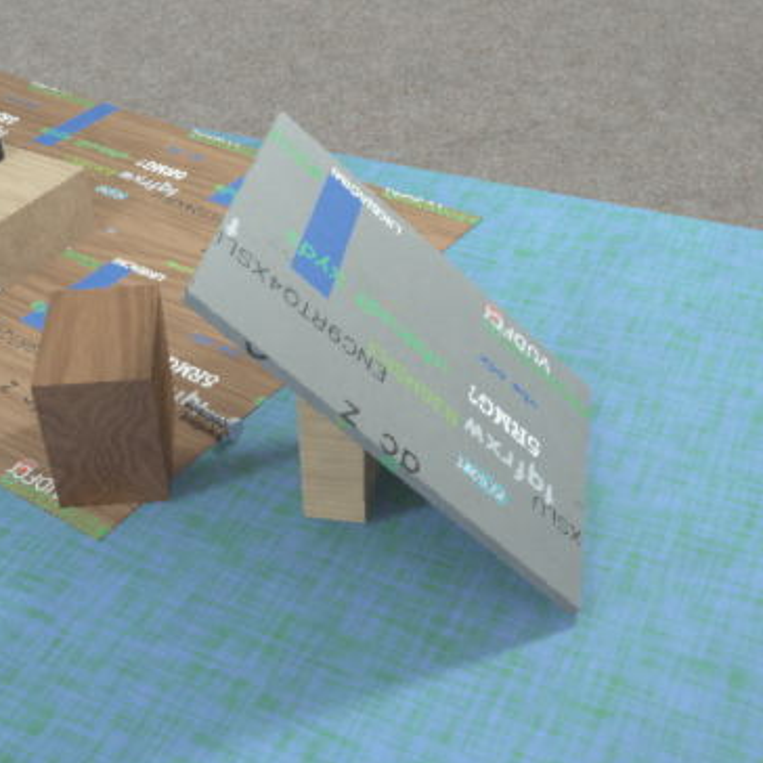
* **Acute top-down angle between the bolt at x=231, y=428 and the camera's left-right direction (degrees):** 39
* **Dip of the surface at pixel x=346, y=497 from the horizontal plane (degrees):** 90
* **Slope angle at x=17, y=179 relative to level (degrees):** 0
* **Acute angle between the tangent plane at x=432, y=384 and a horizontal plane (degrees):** 43
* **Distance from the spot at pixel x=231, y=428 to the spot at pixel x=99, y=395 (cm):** 10
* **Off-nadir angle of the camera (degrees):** 53
